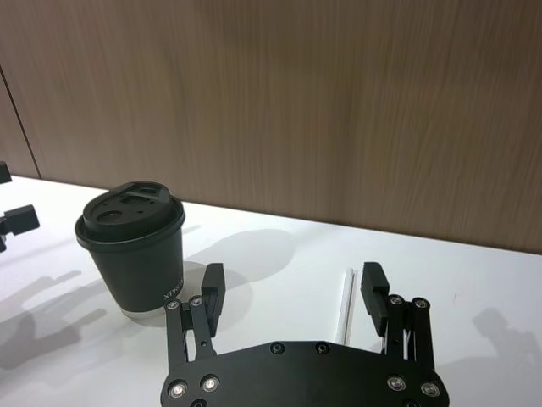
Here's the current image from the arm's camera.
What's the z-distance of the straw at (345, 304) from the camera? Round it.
13 inches
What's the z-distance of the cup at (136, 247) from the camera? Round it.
10 inches
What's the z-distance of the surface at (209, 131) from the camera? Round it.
18 inches
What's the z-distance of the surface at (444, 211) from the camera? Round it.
16 inches
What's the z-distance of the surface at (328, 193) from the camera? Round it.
17 inches
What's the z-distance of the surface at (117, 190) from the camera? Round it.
12 inches
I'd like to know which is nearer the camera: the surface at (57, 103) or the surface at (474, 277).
The surface at (474, 277)
